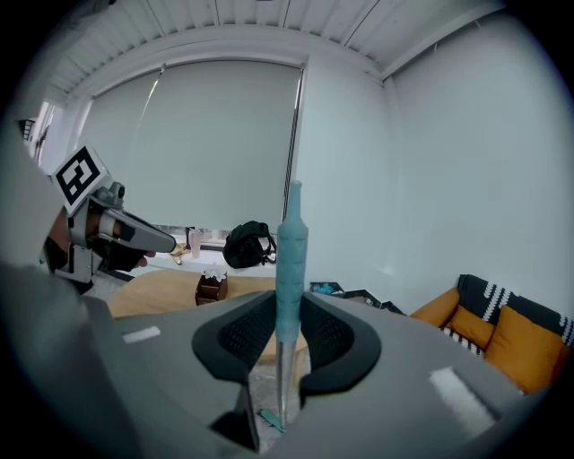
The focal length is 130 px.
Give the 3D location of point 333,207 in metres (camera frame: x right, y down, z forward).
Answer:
(0.360, -0.168, 1.082)

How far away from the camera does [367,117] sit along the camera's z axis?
101.5 centimetres

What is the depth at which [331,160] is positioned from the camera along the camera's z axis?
101.6cm

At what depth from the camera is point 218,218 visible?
114.5 cm

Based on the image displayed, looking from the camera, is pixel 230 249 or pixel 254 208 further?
pixel 254 208

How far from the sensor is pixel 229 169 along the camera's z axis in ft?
3.579

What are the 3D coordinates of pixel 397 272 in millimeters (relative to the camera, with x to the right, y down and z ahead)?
(1040, 427, 1067)

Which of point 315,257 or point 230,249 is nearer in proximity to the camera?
point 230,249

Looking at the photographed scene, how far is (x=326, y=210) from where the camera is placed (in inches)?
42.28

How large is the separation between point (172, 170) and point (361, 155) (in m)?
1.742

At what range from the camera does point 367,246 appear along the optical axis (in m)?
1.221

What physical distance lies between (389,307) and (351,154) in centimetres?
153.6

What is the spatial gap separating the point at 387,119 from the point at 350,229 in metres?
1.330

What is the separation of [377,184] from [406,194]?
0.302m

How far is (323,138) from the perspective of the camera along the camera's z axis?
97.5cm

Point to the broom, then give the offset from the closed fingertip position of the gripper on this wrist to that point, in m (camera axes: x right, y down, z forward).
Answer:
(290,299), offset (0.007, 0.004, -0.006)

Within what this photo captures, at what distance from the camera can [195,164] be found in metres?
1.009
